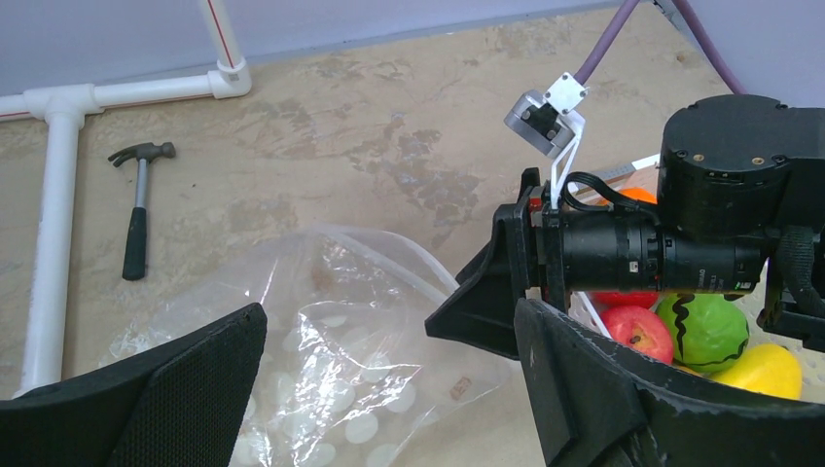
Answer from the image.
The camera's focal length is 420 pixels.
<question>Is the white plastic pipe seen at (47, 311) positioned less than 27 centimeters from the arm's fingertips?</question>
<answer>no</answer>
<question>Is the wrinkled red fruit seen at (637, 328) positioned less than 40 centimeters from the arm's fingertips?</question>
<answer>yes</answer>
